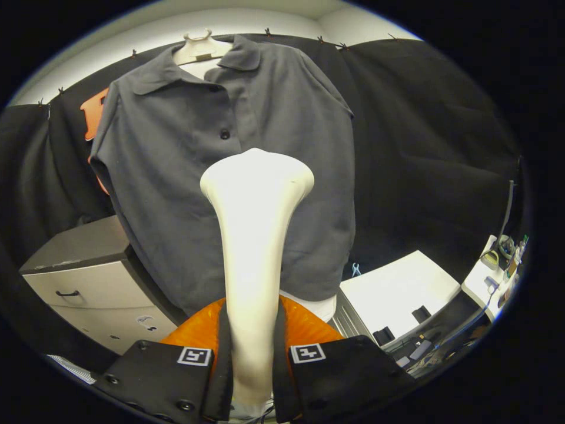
How far away does the dark grey polo shirt seen at x=176, y=177 sit from the point where this was shot? Answer: about 262 mm
Please report the distance between the lens and the white garment steamer seen at x=252, y=248. Answer: about 123 mm
which one is more distant the spot at pixel x=279, y=334 or the spot at pixel x=408, y=274 Answer: the spot at pixel x=408, y=274
From this vantage point, how far off is the spot at pixel x=148, y=99? Answer: about 208 mm
Give the depth of the spot at pixel x=244, y=308 relative to the camera. Answer: about 103 mm
camera to the spot at pixel x=361, y=99 distance pls Answer: about 926 mm
Check: the spot at pixel x=346, y=94 nearer than 2000 mm to camera? Answer: yes
